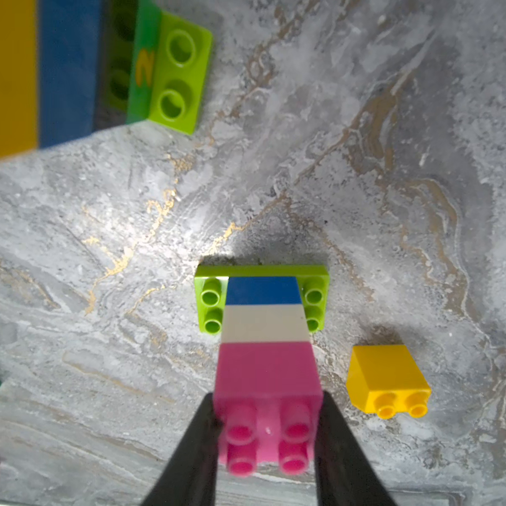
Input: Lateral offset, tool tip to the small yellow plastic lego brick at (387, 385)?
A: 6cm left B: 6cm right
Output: B
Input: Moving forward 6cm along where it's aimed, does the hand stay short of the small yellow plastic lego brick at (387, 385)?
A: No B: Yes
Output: A
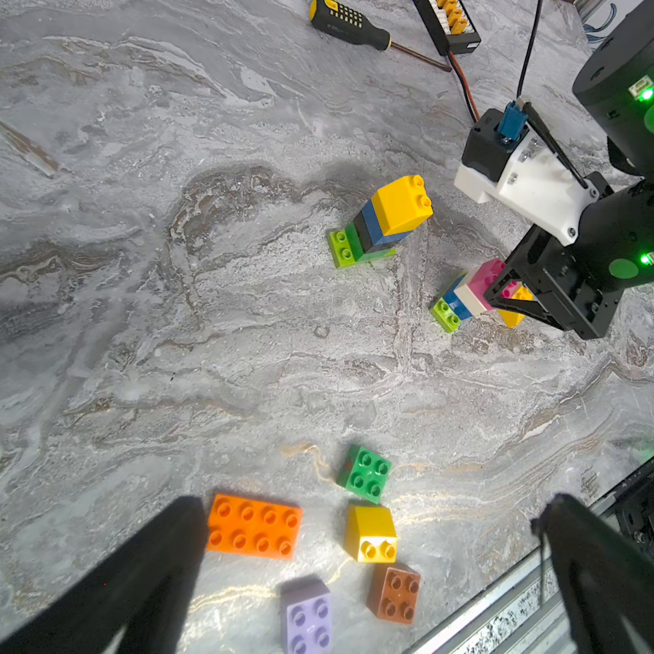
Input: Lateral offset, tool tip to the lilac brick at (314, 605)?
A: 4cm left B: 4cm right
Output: A
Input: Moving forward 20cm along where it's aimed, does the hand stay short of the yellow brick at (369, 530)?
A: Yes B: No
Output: B
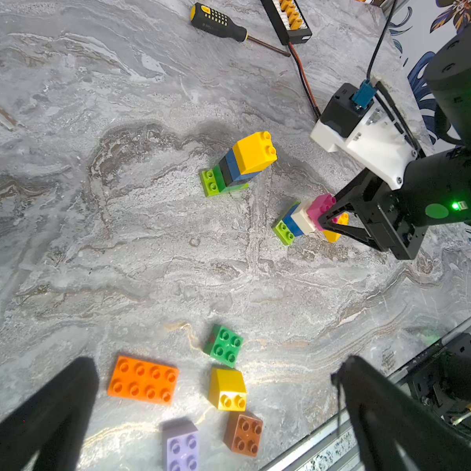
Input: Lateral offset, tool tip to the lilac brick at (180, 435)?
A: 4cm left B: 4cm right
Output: A
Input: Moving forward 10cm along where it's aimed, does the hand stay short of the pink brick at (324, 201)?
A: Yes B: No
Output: A
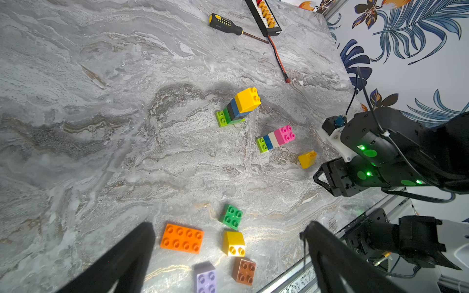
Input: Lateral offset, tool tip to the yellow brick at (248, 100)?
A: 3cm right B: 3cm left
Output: A
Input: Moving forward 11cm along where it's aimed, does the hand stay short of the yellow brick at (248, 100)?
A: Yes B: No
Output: A
